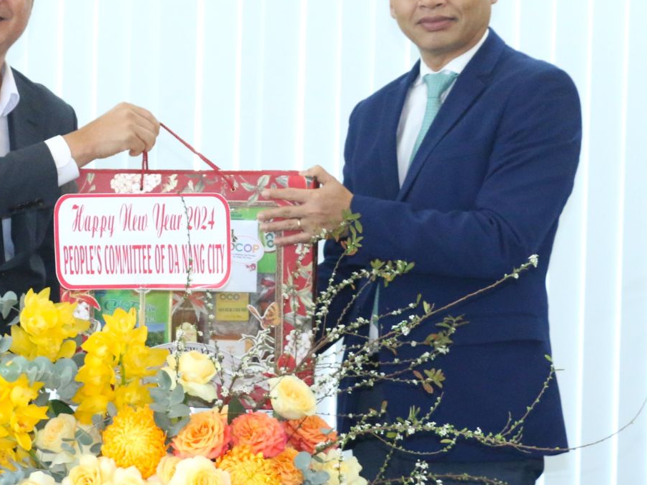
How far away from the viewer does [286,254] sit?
78.0 inches

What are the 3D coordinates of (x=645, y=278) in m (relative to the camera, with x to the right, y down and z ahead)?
(0.94, 0.10, 3.76)

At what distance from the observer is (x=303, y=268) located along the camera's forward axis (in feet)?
6.55

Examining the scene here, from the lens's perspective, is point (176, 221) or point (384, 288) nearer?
point (176, 221)

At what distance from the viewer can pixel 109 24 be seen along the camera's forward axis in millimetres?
3664

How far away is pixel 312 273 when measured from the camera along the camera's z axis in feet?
6.59

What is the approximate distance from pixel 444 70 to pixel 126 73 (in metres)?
1.57

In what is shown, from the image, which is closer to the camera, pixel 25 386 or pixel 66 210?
pixel 25 386

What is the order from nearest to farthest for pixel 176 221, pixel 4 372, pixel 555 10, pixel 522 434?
pixel 4 372, pixel 176 221, pixel 522 434, pixel 555 10

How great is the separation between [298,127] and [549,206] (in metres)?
1.55

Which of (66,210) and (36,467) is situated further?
(66,210)

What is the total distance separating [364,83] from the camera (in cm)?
369

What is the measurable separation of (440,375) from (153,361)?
38 cm

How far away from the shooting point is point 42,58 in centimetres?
369

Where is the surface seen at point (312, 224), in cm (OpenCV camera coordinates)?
(-2, -3, 195)

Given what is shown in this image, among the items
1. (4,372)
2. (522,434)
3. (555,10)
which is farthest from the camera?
(555,10)

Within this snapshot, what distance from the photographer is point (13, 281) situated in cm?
212

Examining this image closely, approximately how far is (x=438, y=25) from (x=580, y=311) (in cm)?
167

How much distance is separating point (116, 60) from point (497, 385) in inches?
75.0

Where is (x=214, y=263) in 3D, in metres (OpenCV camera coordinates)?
(-0.13, 0.02, 1.50)

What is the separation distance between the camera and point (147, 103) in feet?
12.1

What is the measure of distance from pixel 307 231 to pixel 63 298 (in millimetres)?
466

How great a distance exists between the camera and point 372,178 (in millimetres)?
2390
